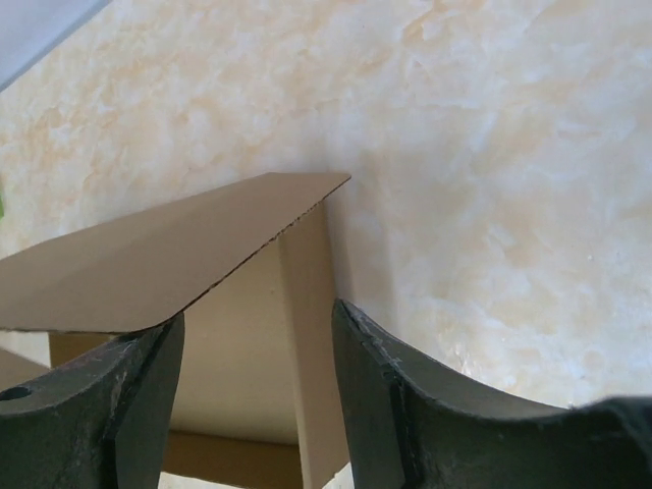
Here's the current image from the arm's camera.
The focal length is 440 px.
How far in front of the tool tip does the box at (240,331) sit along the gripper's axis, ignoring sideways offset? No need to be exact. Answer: about 9 centimeters
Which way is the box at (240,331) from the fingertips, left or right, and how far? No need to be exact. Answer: left by 2 centimeters
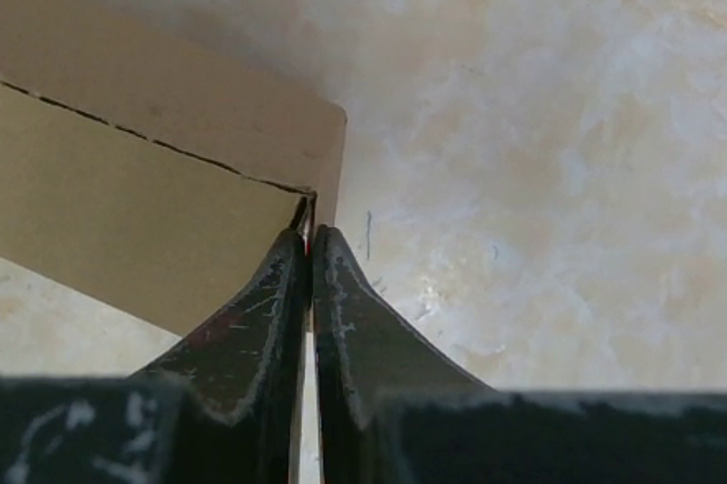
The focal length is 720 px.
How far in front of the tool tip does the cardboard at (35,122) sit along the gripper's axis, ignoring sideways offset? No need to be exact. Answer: about 3 centimeters
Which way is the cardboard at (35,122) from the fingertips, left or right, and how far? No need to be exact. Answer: left by 7 centimeters
